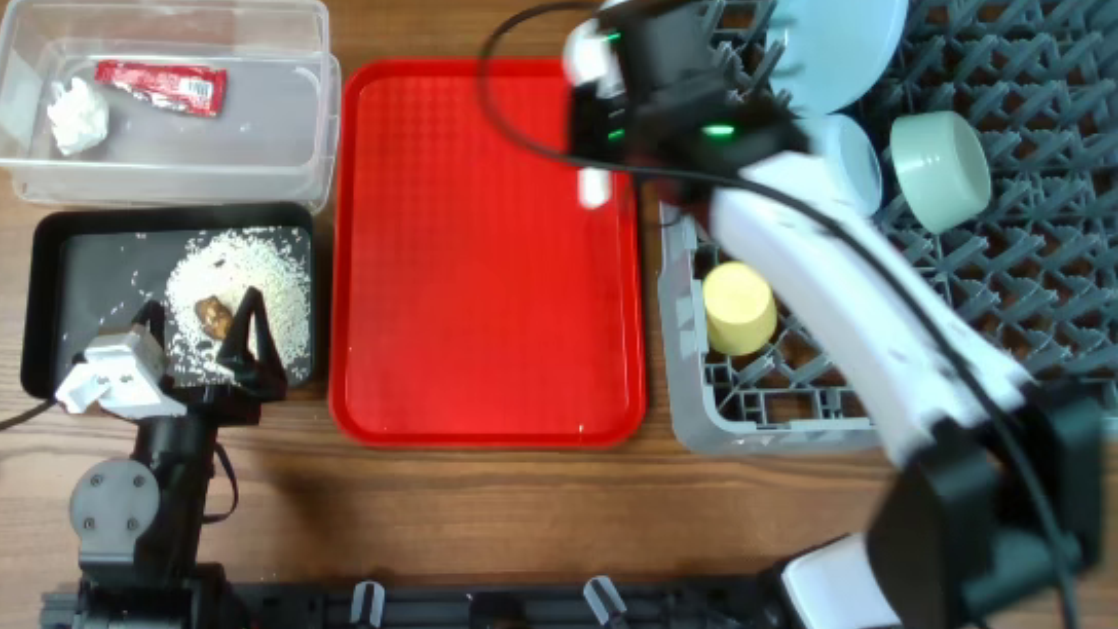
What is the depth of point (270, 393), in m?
0.715
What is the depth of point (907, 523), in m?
0.440
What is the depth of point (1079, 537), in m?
0.450
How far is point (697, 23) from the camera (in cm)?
58.9
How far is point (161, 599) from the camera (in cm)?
63.7
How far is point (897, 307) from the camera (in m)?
0.469
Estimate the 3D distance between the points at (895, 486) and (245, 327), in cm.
45.0
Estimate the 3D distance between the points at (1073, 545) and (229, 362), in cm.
51.8
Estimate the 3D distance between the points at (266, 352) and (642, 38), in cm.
36.3
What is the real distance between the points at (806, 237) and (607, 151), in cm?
24.9
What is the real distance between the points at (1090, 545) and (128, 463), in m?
0.535
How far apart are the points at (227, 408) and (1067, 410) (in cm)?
51.6
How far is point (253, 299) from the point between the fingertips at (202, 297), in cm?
5.4
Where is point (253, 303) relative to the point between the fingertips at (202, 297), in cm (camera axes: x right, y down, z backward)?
4.7, 0.4, 2.8
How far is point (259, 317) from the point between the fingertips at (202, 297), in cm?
5.8
